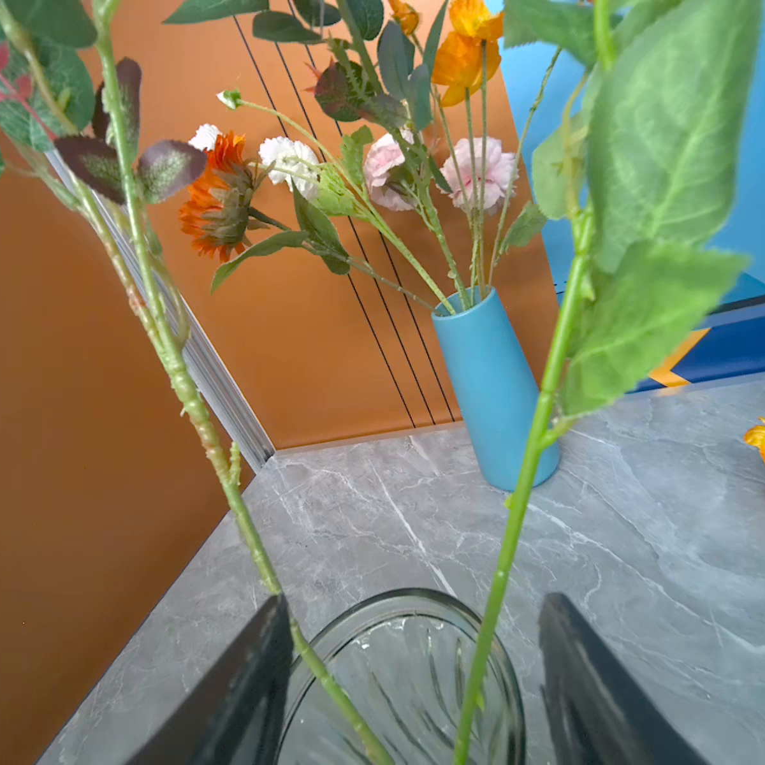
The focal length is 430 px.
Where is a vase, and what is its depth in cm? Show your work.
Position in the image: (482, 352)
Opposite edges: (458, 400), (532, 375)
Apparent span = sqrt((532 - 458)**2 + (400 - 375)**2) = 78 px
True span ~ 8.3 cm
Distance from the camera = focal length * true span / apparent span = 430 * 8.3 / 78 = 45.8 cm
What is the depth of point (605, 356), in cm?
8.5
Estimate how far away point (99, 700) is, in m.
0.487
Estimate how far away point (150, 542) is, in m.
0.665
